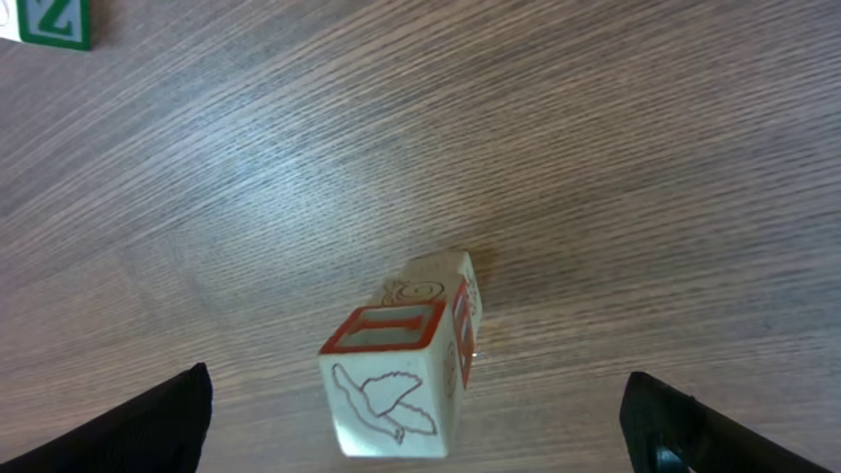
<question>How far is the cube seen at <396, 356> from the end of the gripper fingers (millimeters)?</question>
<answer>12 mm</answer>
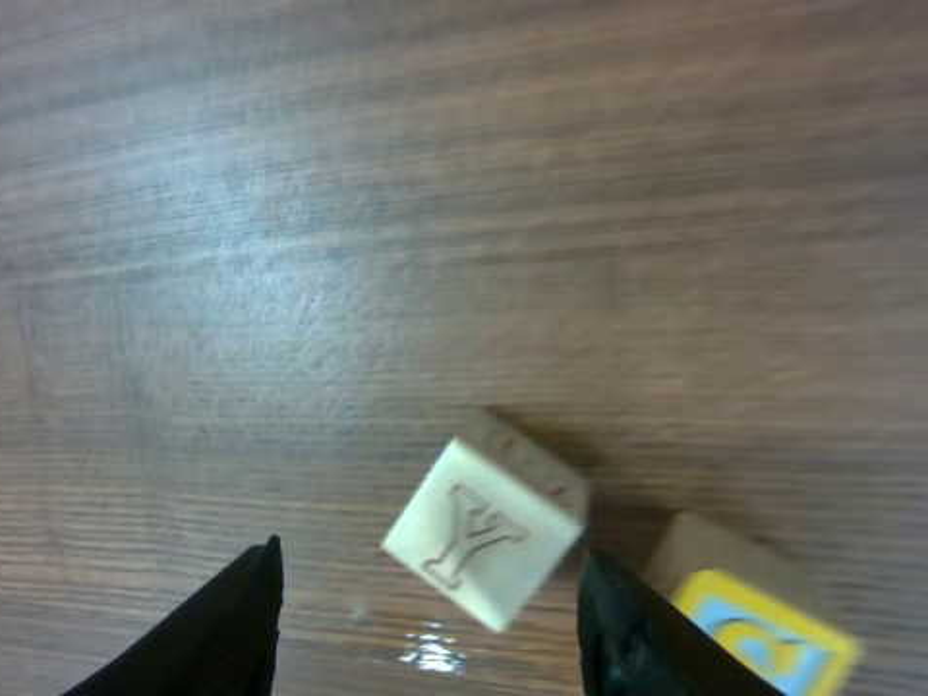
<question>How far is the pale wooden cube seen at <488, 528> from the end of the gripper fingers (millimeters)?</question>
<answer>35 mm</answer>
